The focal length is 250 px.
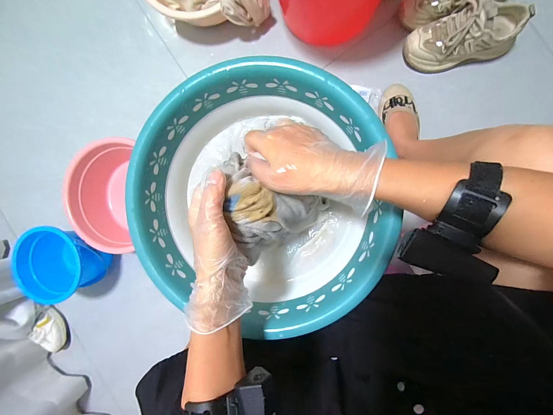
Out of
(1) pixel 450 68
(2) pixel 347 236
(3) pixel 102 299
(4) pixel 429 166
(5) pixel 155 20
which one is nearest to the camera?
(4) pixel 429 166

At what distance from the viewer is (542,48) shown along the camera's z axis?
61.5cm

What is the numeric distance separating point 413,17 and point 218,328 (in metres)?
0.81

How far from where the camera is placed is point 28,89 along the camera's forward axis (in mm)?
861

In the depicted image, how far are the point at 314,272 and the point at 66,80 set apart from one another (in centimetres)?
106.6

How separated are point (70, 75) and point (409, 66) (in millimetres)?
1088

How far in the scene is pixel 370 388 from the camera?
14.04 inches

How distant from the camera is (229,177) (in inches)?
10.32

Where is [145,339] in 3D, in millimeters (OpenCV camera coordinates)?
(-493, 497, 921)

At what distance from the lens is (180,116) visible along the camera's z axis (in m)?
0.36

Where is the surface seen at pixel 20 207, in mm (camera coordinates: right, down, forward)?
(-923, -2, 886)

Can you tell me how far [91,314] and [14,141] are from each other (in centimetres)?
67.2

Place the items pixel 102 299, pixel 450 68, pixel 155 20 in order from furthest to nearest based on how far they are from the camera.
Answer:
1. pixel 102 299
2. pixel 155 20
3. pixel 450 68

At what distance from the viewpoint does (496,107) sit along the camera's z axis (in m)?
0.70

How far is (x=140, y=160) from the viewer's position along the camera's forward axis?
1.159 feet

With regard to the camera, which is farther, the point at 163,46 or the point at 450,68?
the point at 163,46

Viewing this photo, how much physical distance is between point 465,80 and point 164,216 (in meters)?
0.84

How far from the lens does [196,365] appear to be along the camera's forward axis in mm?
239

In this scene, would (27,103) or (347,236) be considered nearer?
(347,236)

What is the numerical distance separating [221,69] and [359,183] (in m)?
0.24

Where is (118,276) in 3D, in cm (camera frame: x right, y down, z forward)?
(-54.5, 23.9, 84.6)

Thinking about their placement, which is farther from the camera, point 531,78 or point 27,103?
point 27,103

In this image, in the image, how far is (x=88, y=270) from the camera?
0.69 metres
